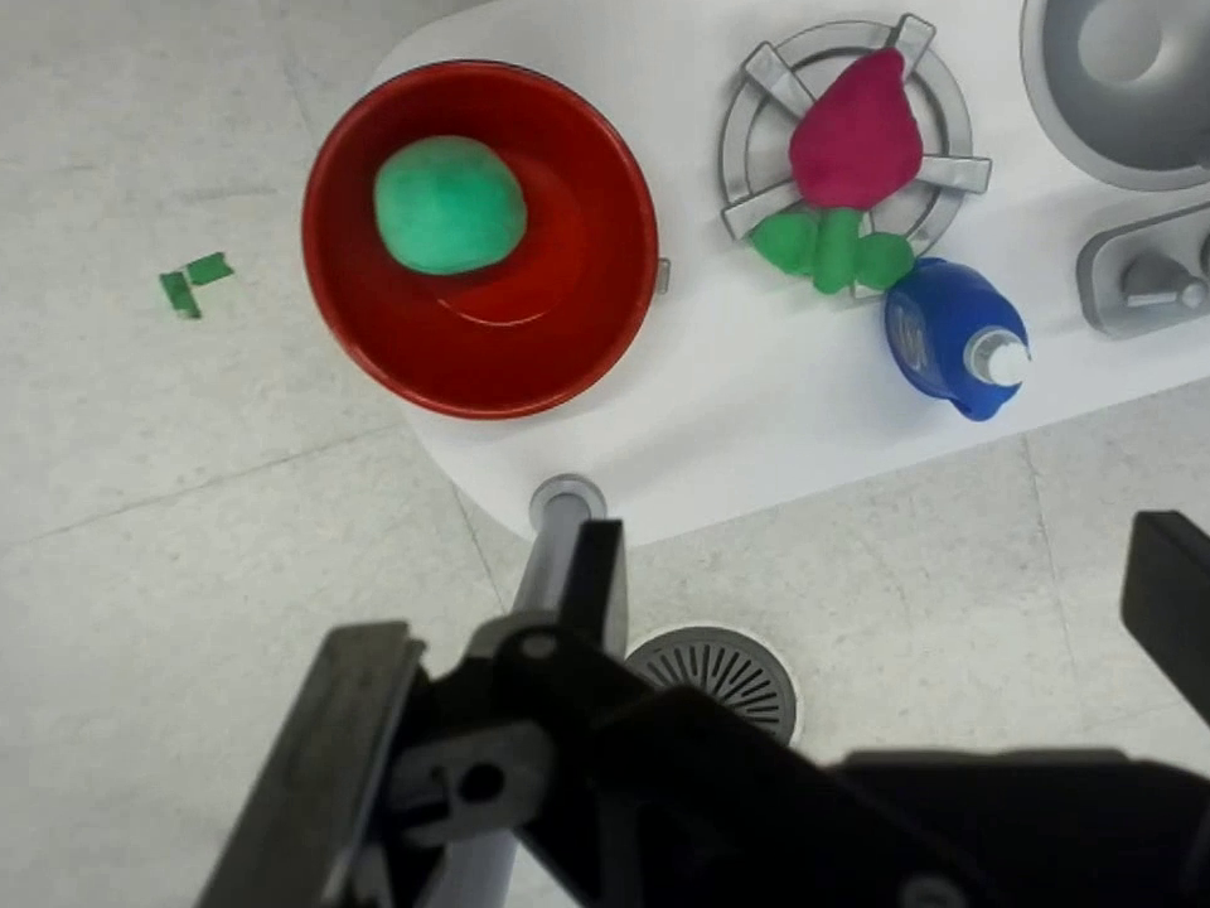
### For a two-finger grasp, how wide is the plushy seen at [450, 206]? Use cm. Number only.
6.5

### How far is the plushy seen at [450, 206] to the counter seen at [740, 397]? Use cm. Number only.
18.3

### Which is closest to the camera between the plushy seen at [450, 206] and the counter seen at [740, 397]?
plushy

